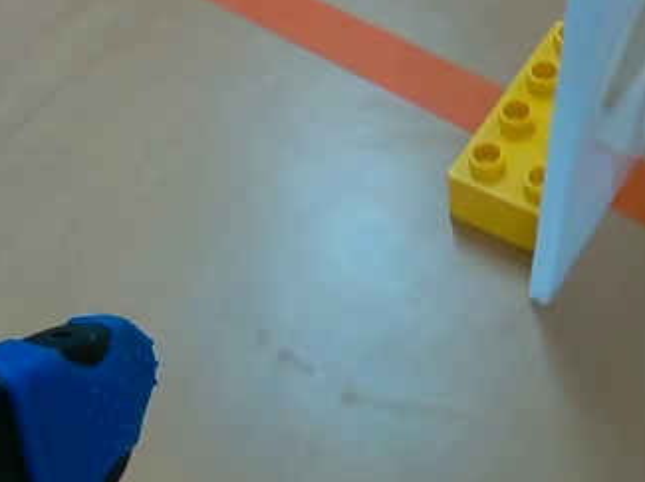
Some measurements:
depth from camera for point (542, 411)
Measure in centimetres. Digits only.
18.1
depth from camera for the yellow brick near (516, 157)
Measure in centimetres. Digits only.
20.1
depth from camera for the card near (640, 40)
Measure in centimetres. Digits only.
15.1
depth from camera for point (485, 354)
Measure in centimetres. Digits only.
19.1
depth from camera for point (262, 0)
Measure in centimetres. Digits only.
26.6
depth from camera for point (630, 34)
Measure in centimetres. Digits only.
14.3
